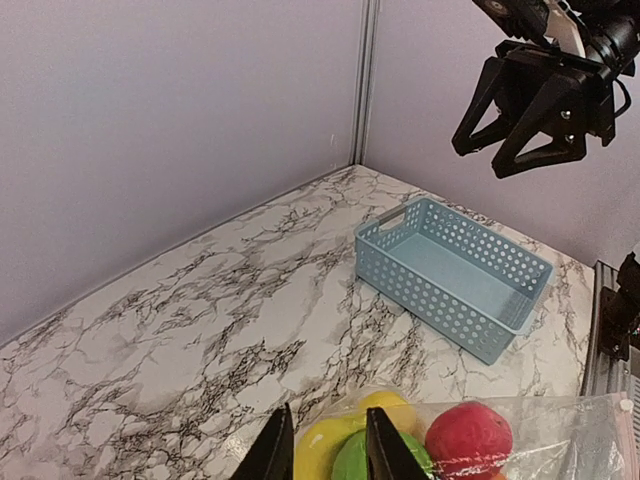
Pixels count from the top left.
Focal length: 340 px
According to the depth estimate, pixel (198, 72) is 19.9in from the camera.
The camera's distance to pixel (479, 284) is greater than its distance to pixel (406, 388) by 6.3in.
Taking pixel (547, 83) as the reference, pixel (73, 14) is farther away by 5.3in.
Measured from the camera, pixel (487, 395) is 14.9in away.
